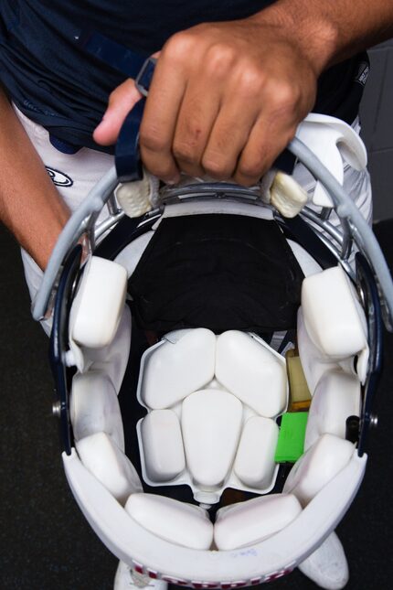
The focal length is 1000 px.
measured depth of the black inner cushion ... 31.1 in
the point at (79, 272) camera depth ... 27.8 in
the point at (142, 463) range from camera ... 30.0 in
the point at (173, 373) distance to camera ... 31.0 in
